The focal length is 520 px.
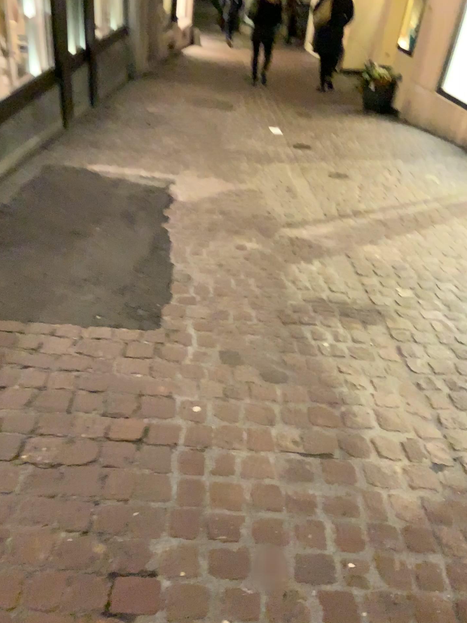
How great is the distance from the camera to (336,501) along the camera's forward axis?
150 cm

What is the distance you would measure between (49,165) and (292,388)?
2687mm

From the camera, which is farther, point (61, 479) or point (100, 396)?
point (100, 396)

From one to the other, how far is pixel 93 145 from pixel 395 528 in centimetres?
374

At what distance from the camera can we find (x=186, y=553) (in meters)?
1.31

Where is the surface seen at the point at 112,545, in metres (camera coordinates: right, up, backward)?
(-0.30, -0.58, -1.31)

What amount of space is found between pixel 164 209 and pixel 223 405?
1.82 meters

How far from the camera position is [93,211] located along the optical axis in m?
3.10

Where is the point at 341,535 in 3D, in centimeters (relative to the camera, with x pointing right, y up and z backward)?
(29, -60, -141)

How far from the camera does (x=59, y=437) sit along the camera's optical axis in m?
1.58

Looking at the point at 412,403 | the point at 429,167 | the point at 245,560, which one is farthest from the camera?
the point at 429,167

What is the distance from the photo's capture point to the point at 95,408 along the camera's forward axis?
5.60ft

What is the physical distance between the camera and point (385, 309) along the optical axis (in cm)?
251

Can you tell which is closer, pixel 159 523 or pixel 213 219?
pixel 159 523

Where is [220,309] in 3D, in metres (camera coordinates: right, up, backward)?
(-0.06, 0.01, -2.33)

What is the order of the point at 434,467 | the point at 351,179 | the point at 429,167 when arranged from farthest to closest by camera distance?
the point at 429,167 → the point at 351,179 → the point at 434,467

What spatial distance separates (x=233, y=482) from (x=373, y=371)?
2.70ft

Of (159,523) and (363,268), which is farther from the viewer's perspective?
(363,268)

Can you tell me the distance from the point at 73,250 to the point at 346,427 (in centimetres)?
164

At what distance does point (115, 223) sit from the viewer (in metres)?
2.99

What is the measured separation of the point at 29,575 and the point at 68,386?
0.67 m

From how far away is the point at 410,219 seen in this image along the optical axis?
3627 millimetres

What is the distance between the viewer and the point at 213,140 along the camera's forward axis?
4.87 metres
